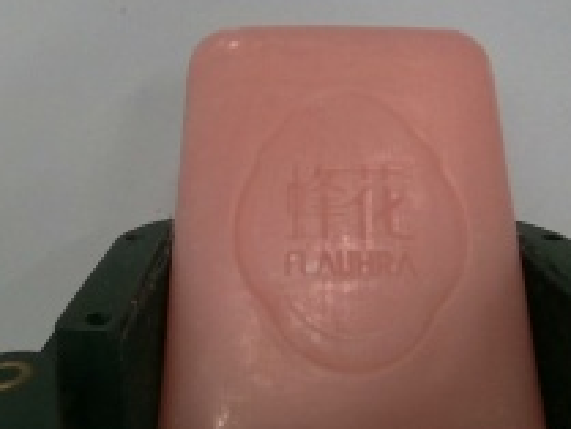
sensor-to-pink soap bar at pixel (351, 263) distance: 7.5cm.
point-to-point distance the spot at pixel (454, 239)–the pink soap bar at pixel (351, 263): 1.4cm.
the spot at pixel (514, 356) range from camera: 7.6cm.
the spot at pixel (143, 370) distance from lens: 7.3cm.
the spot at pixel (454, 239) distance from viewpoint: 7.8cm.
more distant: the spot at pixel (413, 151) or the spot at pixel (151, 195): The spot at pixel (151, 195).
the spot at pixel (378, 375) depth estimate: 7.2cm.
